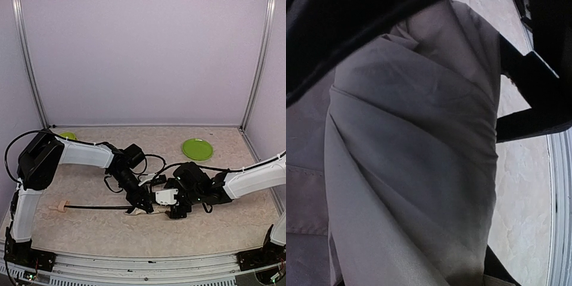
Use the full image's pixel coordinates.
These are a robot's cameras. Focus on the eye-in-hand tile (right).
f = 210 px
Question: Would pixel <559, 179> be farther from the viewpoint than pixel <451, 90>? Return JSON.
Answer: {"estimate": true}

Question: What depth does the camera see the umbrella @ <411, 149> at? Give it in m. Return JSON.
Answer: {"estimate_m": 0.057}

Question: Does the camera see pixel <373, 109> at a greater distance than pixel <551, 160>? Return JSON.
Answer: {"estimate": false}

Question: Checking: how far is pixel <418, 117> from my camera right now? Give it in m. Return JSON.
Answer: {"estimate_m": 0.062}

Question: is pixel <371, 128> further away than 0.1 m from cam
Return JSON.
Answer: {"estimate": false}

